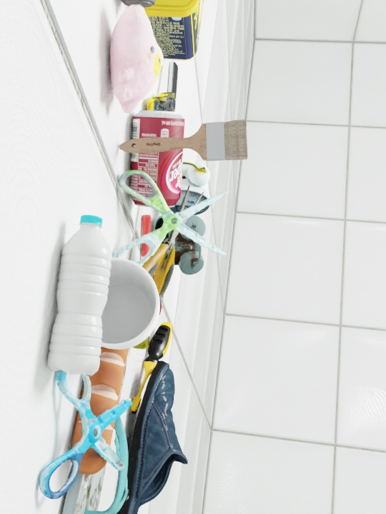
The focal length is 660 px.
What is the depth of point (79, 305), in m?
0.54
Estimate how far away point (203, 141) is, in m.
0.73
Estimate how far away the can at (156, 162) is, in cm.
80.4
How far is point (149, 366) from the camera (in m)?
1.00
